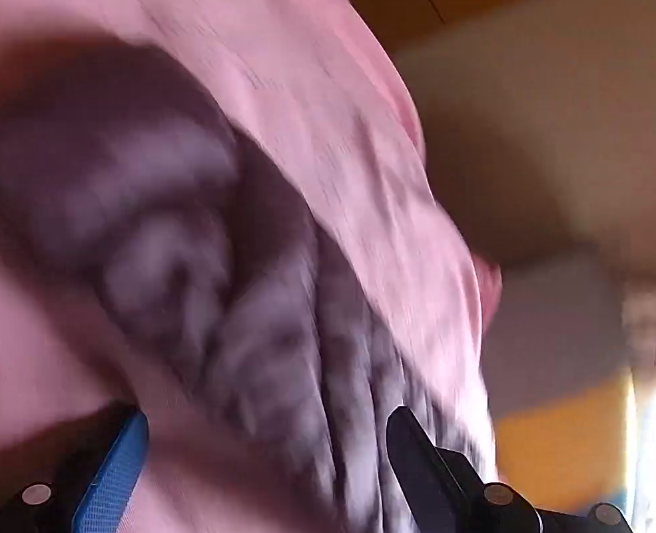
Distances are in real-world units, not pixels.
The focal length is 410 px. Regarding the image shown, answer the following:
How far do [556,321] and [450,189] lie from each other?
1.721 ft

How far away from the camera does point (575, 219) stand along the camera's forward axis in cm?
108.9

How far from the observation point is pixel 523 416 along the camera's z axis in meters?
0.944

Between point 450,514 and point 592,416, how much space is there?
113.4cm

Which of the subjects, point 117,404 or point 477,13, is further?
point 477,13

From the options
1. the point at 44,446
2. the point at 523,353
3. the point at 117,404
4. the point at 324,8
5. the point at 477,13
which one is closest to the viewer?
the point at 44,446

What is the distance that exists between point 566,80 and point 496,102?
261 mm

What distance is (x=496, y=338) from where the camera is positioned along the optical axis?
37.95 inches

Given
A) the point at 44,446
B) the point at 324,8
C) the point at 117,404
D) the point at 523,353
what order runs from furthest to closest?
the point at 523,353, the point at 324,8, the point at 117,404, the point at 44,446

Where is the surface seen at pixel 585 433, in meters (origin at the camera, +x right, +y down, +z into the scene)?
(0.729, 0.425, 0.897)

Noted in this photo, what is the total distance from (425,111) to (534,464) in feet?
3.679

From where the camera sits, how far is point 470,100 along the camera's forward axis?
1.205 m

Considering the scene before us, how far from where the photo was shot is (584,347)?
35.85 inches

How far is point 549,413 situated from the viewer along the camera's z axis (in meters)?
0.925

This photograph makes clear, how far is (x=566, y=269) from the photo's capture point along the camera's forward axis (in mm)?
929

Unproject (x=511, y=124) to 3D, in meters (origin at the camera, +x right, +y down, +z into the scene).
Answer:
(0.588, -0.455, 1.154)

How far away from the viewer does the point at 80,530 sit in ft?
0.179

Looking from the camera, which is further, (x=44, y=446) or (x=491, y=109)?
(x=491, y=109)

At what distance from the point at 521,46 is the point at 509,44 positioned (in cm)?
4.1

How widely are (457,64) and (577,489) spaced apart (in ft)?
4.428

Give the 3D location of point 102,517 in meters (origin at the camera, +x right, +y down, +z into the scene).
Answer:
(-0.047, 0.054, 0.066)

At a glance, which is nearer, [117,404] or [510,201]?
[117,404]

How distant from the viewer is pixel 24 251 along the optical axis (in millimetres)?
87
